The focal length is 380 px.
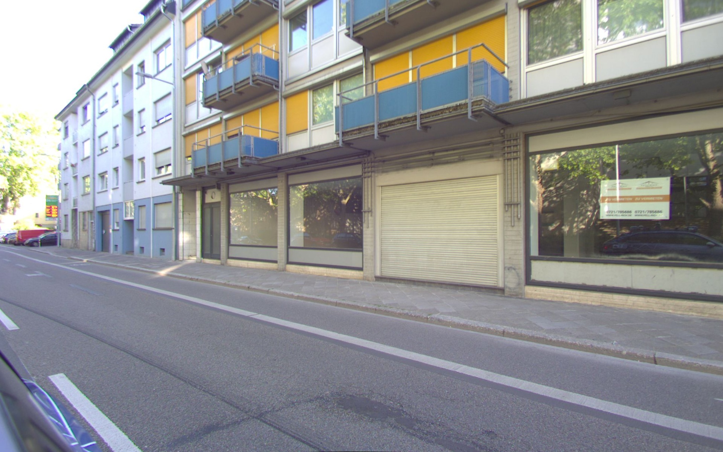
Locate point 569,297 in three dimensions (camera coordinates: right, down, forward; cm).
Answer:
(416, 138, 731)

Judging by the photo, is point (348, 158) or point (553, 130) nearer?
point (553, 130)

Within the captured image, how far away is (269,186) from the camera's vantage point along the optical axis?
13.8 metres

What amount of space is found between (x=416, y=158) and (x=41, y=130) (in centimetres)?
9255

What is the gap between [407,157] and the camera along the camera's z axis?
977 cm

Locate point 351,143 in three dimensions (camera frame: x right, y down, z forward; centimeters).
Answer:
(-10, -199, 950)

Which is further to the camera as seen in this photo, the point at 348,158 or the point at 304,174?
the point at 304,174

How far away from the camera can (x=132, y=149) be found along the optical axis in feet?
77.2

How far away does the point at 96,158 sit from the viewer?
94.7ft

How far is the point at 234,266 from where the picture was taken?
1539 cm

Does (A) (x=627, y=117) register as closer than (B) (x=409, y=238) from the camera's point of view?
Yes

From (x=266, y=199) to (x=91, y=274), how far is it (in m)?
7.43

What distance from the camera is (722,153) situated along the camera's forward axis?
26.1 feet

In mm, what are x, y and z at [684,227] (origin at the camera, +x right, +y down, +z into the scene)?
(14519, 123, 16620)

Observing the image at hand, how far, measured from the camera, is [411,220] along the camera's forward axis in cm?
970

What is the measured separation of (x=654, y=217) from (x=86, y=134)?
1464 inches

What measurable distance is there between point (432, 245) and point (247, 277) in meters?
6.29

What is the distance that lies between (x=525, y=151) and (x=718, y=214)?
14.4m

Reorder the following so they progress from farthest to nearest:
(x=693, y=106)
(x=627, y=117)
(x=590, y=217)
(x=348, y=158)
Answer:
1. (x=590, y=217)
2. (x=348, y=158)
3. (x=627, y=117)
4. (x=693, y=106)

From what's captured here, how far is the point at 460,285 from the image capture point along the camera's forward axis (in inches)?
344

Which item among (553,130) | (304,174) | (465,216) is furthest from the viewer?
(304,174)

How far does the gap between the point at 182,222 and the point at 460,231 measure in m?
14.6

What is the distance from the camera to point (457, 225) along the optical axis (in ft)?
29.2
